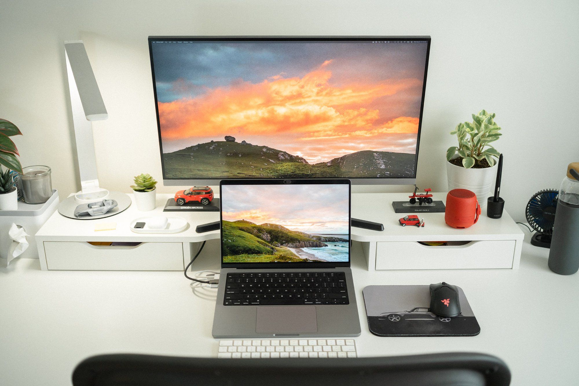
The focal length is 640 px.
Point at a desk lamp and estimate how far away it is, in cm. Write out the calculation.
Location: (82, 130)
Opposite edges: (77, 40), (95, 217)
Apparent span = √((95 − 77)² + (217 − 40)²) = 178 px
Physical span ≈ 42.9 cm
Distance from the camera = focal length × physical span ÷ apparent span = 640 × 42.9 ÷ 178 = 154.2 cm
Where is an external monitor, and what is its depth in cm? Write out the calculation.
Location: (290, 108)
Opposite edges: (155, 108), (422, 108)
Apparent span = 422 − 155 = 267 px
Physical span ≈ 62.2 cm
Distance from the camera = focal length × physical span ÷ apparent span = 640 × 62.2 ÷ 267 = 149.1 cm
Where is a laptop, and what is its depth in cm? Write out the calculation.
Location: (285, 259)
Opposite edges: (285, 180), (285, 336)
Apparent span = 336 − 180 = 156 px
Physical span ≈ 35.6 cm
Distance from the camera = focal length × physical span ÷ apparent span = 640 × 35.6 ÷ 156 = 146.1 cm
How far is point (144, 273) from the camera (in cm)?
152.5
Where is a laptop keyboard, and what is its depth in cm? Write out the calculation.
Location: (285, 288)
Opposite edges: (225, 289), (346, 288)
Apparent span = √((346 − 225)² + (289 − 288)²) = 121 px
Physical span ≈ 26.8 cm
Distance from the camera = focal length × physical span ÷ apparent span = 640 × 26.8 ÷ 121 = 141.8 cm
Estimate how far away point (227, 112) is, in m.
1.50
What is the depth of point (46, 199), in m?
1.60
